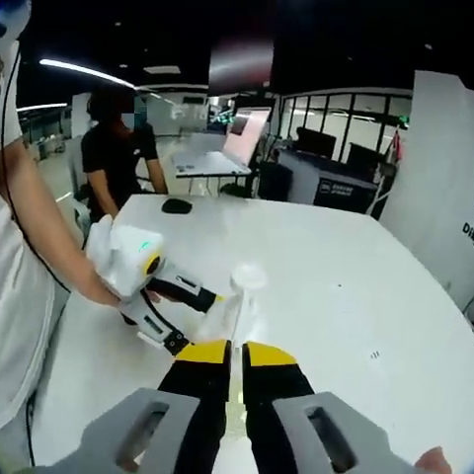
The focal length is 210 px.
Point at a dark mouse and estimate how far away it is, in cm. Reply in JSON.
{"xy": [176, 205], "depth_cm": 68.0}
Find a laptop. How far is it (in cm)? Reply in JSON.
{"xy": [240, 138], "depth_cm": 77.0}
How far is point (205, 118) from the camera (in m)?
4.485
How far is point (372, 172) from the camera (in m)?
2.132
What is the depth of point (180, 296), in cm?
25.1
